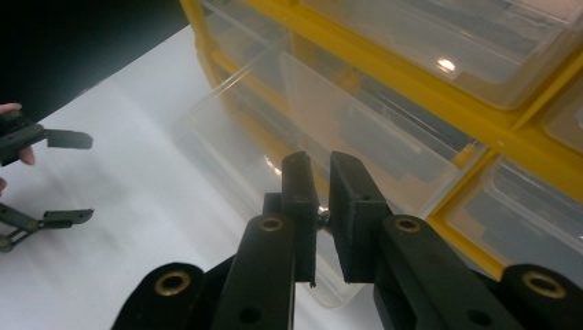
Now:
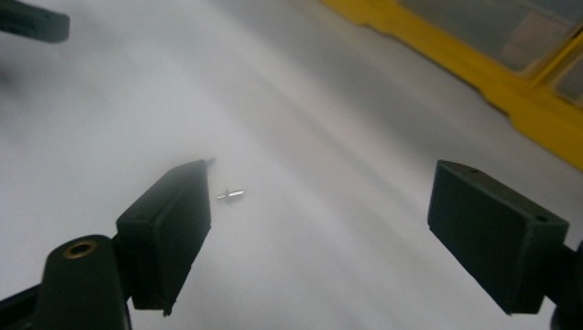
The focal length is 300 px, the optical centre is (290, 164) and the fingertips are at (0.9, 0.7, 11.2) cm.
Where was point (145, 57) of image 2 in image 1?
[143, 207]
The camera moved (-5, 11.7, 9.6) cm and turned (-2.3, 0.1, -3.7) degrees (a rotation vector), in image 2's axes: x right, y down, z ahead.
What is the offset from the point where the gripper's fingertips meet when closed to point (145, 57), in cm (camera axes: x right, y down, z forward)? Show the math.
In image 1: (143, 207)
Lens distortion: small
Corrected for the turn = (143, 207) rotated by (2.3, -0.1, 3.7) degrees = (141, 185)
Parallax in y = 185 − 57 = 128 px
Pixels from centre = 185 − 164 = 21 px
Depth = (focal length × move down − pixels from centre × move ahead) / parallax = (300 × 11.7 − 21 × 9.6) / 128 = (3510 − 201.6) / 128 = 3308.4 / 128 = 25.8 cm
Right of the camera ≈ -12.7 cm
Down from the camera ≈ -9.4 cm
Offset = (right, down, depth) − fingertips = (-12.7, -9.4, 25.8) − (0.9, 0.7, 11.2) = (-13.6, -10.1, 14.6) cm
Would closing now pinch that exact spot? no
